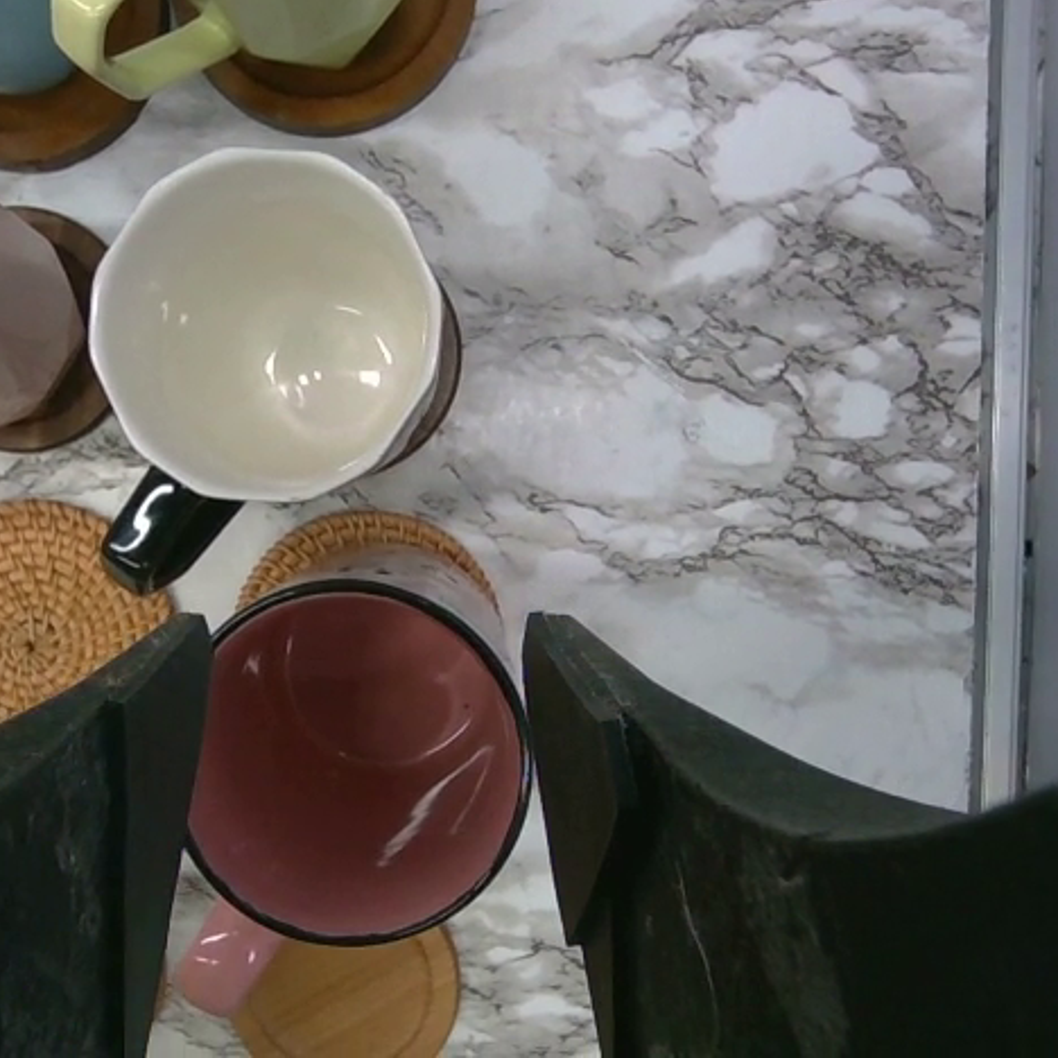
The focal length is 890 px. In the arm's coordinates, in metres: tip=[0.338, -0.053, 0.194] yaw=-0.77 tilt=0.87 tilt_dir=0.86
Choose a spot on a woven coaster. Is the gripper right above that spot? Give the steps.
Woven coaster: at (344, 532)
Going straight down, the gripper lands at: (390, 597)
Error right in the picture ≈ -0.025 m
Error up in the picture ≈ 0.012 m
Picture right, in the arm's axes = (cos(yaw), sin(yaw)) = (cos(-0.77), sin(-0.77)) = (0.718, -0.696)
Picture up, in the arm's axes = (-sin(yaw), cos(yaw)) = (0.696, 0.718)
Move = error right × picture right + error up × picture up = -0.025 × (0.718, -0.696) + 0.012 × (0.696, 0.718) = (-0.010, 0.026) m
Goal = tip + move = (0.338, -0.053) + (-0.010, 0.026) = (0.328, -0.027) m
Distance to move = √((-0.010)² + 0.026²) = 0.028 m
Lined up (within 0.02 m)? 0.028 ≥ 0.02, so no
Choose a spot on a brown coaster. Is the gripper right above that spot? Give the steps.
Brown coaster: at (414, 50)
Going straight down, the gripper lands at: (390, 597)
Error right in the picture ≈ 0.002 m
Error up in the picture ≈ 0.180 m
Picture right, in the arm's axes = (cos(yaw), sin(yaw)) = (cos(-0.77), sin(-0.77)) = (0.718, -0.696)
Picture up, in the arm's axes = (-sin(yaw), cos(yaw)) = (0.696, 0.718)
Move = error right × picture right + error up × picture up = 0.002 × (0.718, -0.696) + 0.180 × (0.696, 0.718) = (0.127, 0.128) m
Goal = tip + move = (0.338, -0.053) + (0.127, 0.128) = (0.465, 0.075) m
Distance to move = √(0.127² + 0.128²) = 0.180 m
Lined up (within 0.02 m)? 0.180 ≥ 0.02, so no
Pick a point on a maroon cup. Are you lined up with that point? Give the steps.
Maroon cup: at (365, 776)
Going straight down, the gripper lands at: (390, 597)
Error right in the picture ≈ -0.017 m
Error up in the picture ≈ -0.073 m
Picture right, in the arm's axes = (cos(yaw), sin(yaw)) = (cos(-0.77), sin(-0.77)) = (0.718, -0.696)
Picture up, in the arm's axes = (-sin(yaw), cos(yaw)) = (0.696, 0.718)
Move = error right × picture right + error up × picture up = -0.017 × (0.718, -0.696) + (-0.073) × (0.696, 0.718) = (-0.063, -0.041) m
Goal = tip + move = (0.338, -0.053) + (-0.063, -0.041) = (0.275, -0.094) m
Distance to move = √((-0.063)² + (-0.041)²) = 0.075 m
Lined up (within 0.02 m)? 0.075 ≥ 0.02, so no
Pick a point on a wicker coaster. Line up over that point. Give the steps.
Wicker coaster: at (12, 611)
Going straight down, the gripper lands at: (390, 597)
Error right in the picture ≈ -0.151 m
Error up in the picture ≈ -0.017 m
Picture right, in the arm's axes = (cos(yaw), sin(yaw)) = (cos(-0.77), sin(-0.77)) = (0.718, -0.696)
Picture up, in the arm's axes = (-sin(yaw), cos(yaw)) = (0.696, 0.718)
Move = error right × picture right + error up × picture up = -0.151 × (0.718, -0.696) + (-0.017) × (0.696, 0.718) = (-0.120, 0.093) m
Goal = tip + move = (0.338, -0.053) + (-0.120, 0.093) = (0.218, 0.040) m
Distance to move = √((-0.120)² + 0.093²) = 0.152 m
Lined up already (within 0.02 m)? 0.152 ≥ 0.02, so no
